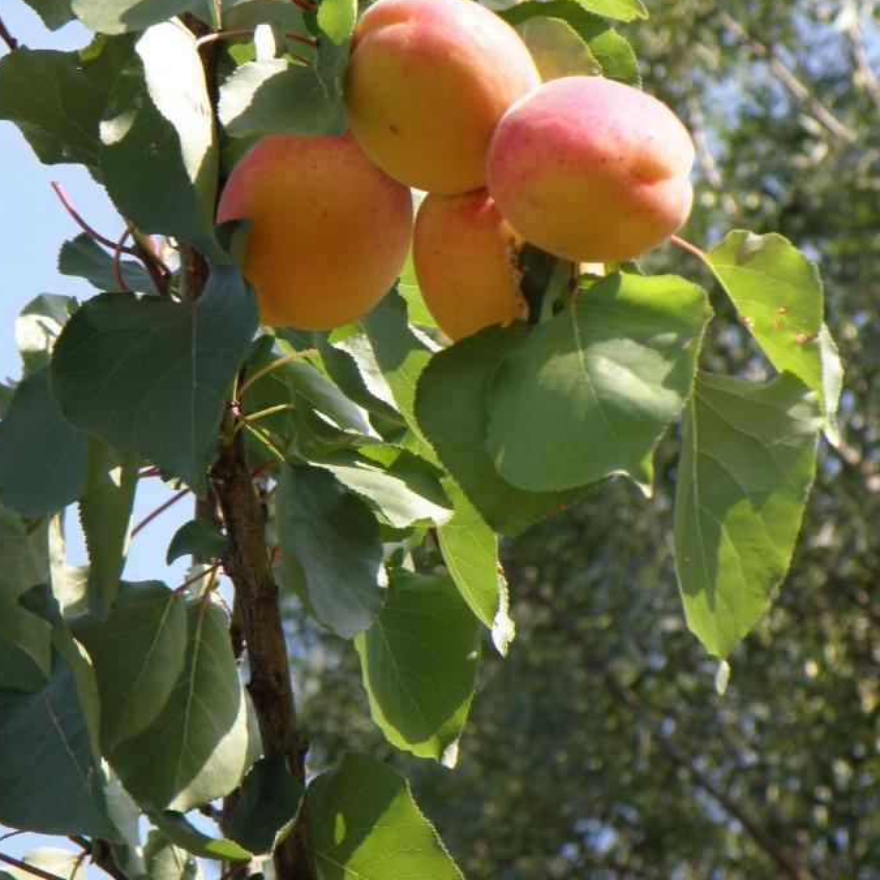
Give me the range from the camera to the apricot at (592,170). Tell me briefly. -> Depth: 55.0 cm.
What's the distance from my viewpoint to the point at (471,299)? Tell me briefly. -> Depth: 58.7 cm.
Let me check the distance from the cluster of apricot at (468,170) to the apricot at (592,170). Answer in a sentence. -> The distance is about 4.5 cm.
Guess how far the cluster of apricot at (468,170) is from the lens. Tell me briefly. -> Depth: 58.6 cm.
In the actual world, the point at (471,299) is how far from the green leaf at (741,498)? Answer in a sentence. -> I get 8.5 cm.
